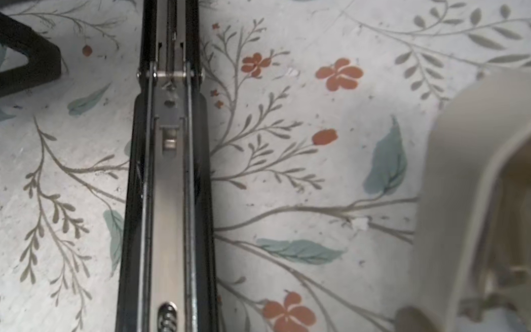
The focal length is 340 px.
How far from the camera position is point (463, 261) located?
81mm

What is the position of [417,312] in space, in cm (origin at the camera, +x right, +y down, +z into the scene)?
(3.8, 3.7, 10.3)

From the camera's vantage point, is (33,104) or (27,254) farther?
(33,104)

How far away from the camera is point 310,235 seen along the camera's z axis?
131 millimetres

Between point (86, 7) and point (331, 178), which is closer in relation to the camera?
point (331, 178)

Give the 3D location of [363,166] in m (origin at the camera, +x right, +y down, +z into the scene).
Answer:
(0.034, 0.001, 0.144)

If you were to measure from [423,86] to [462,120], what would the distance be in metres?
0.090

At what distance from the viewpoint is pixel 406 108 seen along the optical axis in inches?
6.08

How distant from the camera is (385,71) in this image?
163 mm

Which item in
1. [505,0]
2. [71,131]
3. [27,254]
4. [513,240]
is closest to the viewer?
[513,240]

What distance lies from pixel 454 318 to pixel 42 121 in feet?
0.584

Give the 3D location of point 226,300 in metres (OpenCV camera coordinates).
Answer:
(-0.014, 0.045, 0.120)

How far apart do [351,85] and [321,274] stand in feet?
0.249

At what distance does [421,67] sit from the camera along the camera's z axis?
0.535 ft

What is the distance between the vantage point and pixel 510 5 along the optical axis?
17.5 centimetres

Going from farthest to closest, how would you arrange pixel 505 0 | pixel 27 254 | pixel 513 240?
pixel 505 0 > pixel 27 254 > pixel 513 240

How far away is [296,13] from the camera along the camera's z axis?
180mm

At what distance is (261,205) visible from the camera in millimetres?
136

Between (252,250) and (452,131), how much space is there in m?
0.073

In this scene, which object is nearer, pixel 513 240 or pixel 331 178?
pixel 513 240

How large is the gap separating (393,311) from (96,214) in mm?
114

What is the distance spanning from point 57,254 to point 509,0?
0.687 ft

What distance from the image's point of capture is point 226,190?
0.139 meters
